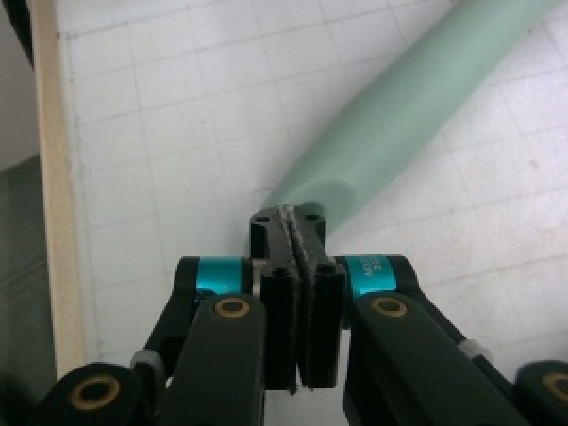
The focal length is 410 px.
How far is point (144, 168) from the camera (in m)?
0.138
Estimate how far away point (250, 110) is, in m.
0.141
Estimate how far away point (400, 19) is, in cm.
14.7
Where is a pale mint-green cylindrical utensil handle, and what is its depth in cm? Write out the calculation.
Location: (393, 117)
Edges: (382, 74), (437, 129)
Size in the image = sqrt((437 - 382)**2 + (129 - 74)**2) = 78 px
Physical size ~ 2.4 cm
Depth = focal length * physical size / size in the image = 410 * 2.4 / 78 = 12.6 cm
